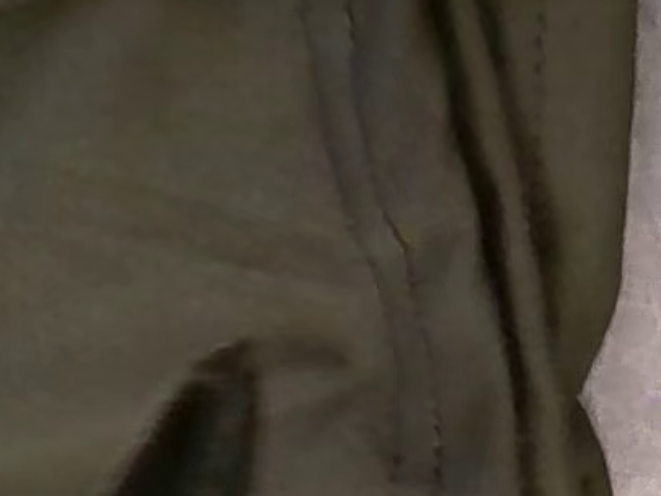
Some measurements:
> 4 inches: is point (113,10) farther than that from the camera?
yes
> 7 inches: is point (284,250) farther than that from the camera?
no
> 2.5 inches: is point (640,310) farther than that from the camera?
yes
